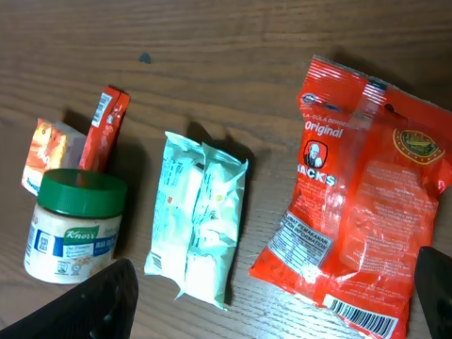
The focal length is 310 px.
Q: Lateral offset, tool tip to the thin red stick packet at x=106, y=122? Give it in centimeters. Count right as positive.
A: -15.7
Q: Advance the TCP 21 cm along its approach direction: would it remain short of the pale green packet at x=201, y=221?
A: Nope.
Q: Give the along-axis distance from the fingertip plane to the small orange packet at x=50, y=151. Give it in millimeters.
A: 202
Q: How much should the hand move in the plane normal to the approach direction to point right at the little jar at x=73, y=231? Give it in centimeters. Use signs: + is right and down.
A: [-15.5, 7.4]
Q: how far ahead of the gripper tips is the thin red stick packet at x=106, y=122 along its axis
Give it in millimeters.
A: 212
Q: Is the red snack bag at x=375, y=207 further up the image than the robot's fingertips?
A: Yep.
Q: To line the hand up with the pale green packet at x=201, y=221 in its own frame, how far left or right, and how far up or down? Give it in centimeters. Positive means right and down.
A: [-5.2, 6.3]
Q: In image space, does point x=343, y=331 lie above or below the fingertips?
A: Below.
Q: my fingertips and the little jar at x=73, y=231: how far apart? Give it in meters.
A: 0.212
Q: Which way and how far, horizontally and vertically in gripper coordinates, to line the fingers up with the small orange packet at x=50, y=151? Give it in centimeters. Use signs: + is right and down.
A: [-21.4, 3.7]
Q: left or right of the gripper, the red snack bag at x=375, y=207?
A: right
